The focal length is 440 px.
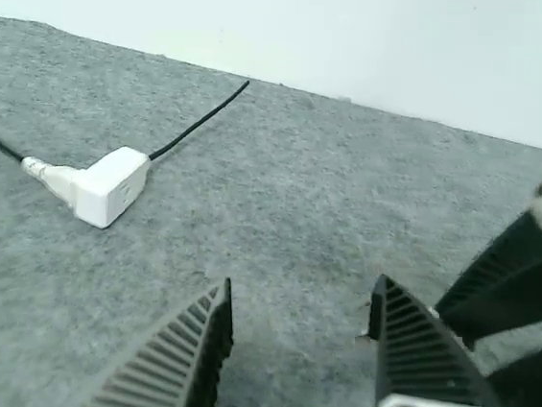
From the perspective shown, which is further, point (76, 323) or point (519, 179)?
point (519, 179)

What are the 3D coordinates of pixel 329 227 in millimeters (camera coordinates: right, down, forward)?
(33, 13, 242)

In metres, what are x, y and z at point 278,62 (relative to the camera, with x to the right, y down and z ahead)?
(0.007, -0.123, 0.385)

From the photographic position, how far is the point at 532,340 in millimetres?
255

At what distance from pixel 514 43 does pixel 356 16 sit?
140mm

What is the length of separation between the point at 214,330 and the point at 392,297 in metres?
0.049

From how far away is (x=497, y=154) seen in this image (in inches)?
13.75

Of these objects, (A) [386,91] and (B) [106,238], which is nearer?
(B) [106,238]

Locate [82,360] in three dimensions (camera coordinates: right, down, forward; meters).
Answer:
(-0.073, 0.060, 0.166)

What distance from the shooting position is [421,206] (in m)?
0.278

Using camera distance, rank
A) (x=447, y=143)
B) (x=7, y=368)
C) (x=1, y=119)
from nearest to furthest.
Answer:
(x=7, y=368)
(x=1, y=119)
(x=447, y=143)

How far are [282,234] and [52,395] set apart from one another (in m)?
0.124

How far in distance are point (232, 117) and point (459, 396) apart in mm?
236

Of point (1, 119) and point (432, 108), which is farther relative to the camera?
point (432, 108)

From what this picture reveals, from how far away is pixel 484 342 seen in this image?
0.241 metres

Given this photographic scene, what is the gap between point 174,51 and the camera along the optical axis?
37.6cm

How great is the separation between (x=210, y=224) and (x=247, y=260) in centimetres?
2.7

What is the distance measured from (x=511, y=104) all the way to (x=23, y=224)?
41.9 centimetres

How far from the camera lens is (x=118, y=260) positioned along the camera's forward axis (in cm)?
19.4

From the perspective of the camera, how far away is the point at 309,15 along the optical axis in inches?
14.02

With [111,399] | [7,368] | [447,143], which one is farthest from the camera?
[447,143]

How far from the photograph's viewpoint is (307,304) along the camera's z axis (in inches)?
8.33

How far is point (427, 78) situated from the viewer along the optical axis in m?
0.397
